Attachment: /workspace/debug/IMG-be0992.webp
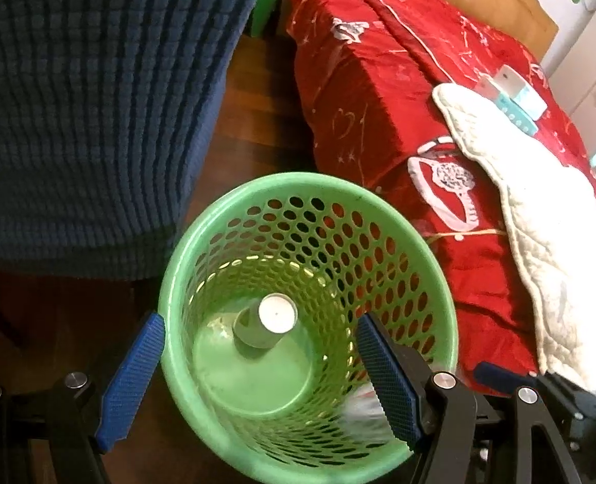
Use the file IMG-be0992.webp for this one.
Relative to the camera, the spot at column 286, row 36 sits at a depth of 54.7 inches.
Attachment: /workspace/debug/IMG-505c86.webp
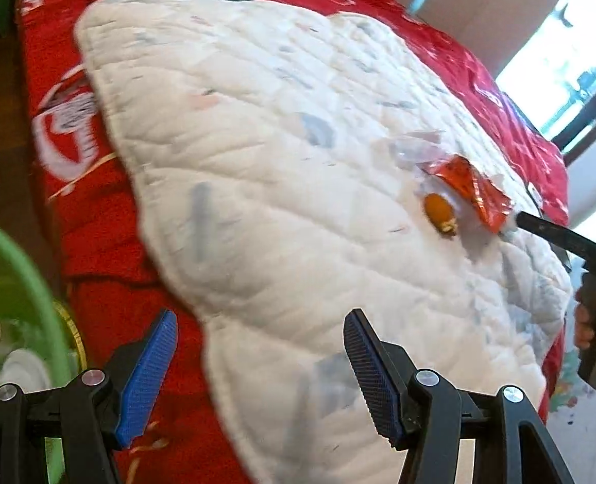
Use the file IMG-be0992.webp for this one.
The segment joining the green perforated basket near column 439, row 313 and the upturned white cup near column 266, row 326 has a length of 7.9 inches.
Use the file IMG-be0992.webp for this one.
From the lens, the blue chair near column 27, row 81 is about 3.0 inches away.
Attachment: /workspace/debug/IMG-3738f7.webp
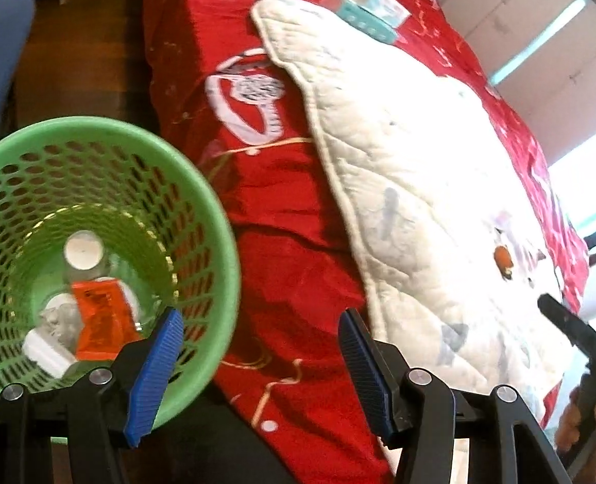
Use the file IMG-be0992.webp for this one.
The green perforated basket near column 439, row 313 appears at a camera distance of 11.2 inches.
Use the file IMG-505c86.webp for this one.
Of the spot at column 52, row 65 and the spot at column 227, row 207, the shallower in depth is the spot at column 227, row 207.
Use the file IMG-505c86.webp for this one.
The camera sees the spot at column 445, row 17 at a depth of 57.7 inches.
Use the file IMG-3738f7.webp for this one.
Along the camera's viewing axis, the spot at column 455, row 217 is 11.9 inches out.
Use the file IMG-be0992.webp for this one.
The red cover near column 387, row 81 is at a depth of 20.7 inches.
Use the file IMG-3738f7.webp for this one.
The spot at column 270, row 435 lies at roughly 8.3 inches from the camera.
